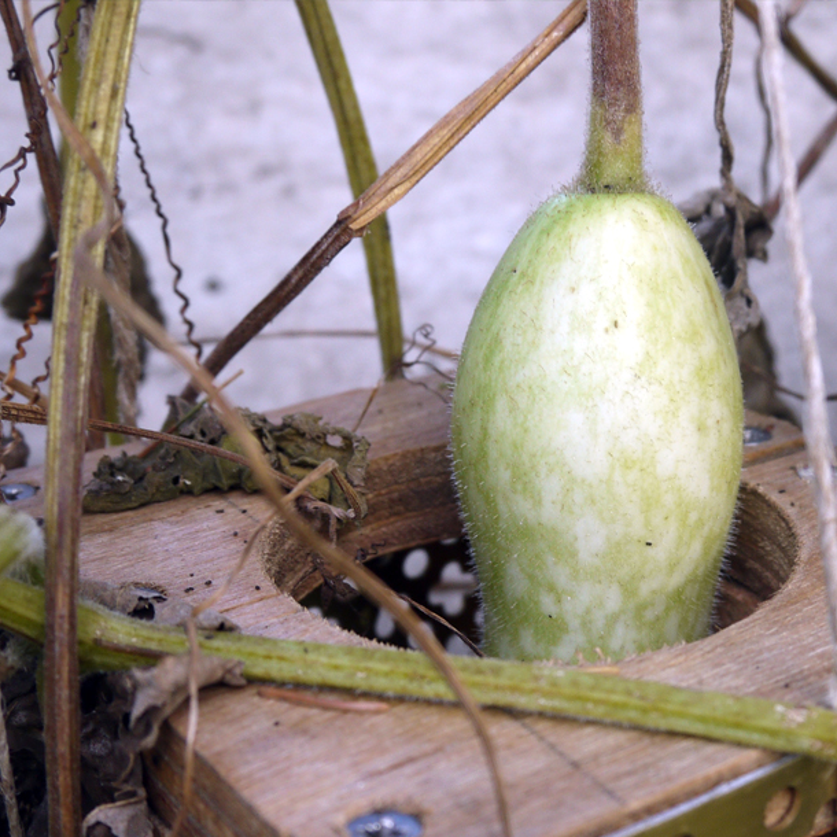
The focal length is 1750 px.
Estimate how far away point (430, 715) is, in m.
0.247
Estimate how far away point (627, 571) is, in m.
0.283
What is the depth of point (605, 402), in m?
0.275
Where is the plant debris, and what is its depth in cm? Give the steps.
Location: (227, 475)
Opposite edges: (87, 486), (369, 445)
Span in pixels = √((369 - 87)² + (486 - 445)²) = 285 px
True span ≈ 5.2 cm
Depth = focal length · true span / span in pixels = 1750 · 5.2 / 285 = 31.9 cm
